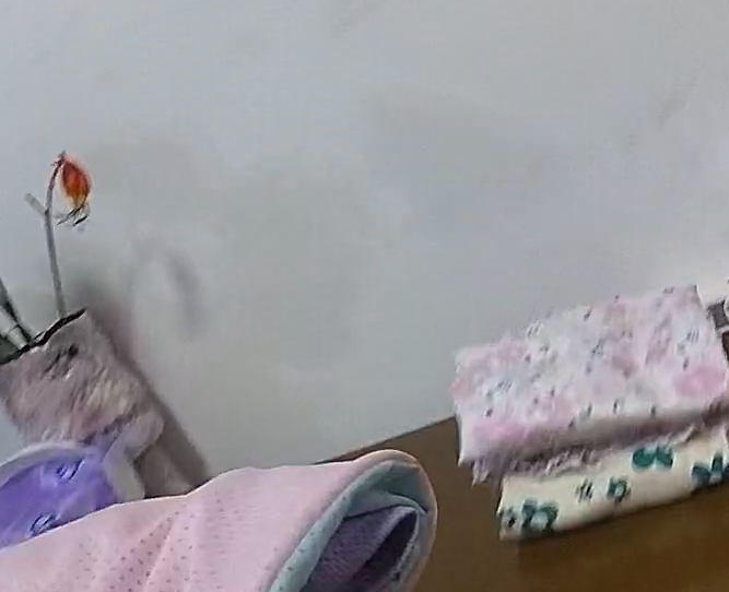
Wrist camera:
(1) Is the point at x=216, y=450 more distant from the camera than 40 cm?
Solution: yep
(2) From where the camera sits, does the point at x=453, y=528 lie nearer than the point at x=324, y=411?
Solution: yep
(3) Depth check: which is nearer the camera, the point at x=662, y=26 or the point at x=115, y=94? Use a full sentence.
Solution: Comparing the point at x=662, y=26 and the point at x=115, y=94, the smaller distance from the camera belongs to the point at x=662, y=26.
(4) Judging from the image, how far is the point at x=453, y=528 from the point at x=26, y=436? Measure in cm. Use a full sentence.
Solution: From the point at x=453, y=528 to the point at x=26, y=436 it is 42.8 cm.
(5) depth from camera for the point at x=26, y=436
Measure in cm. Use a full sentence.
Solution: The camera depth at the point at x=26, y=436 is 73.3 cm.
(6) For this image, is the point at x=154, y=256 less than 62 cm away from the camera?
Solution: nope
